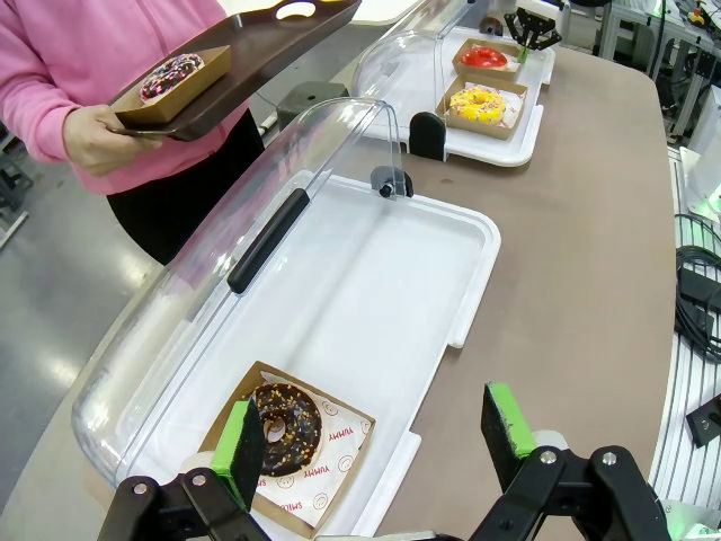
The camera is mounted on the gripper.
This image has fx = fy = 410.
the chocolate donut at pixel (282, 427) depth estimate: 0.372m
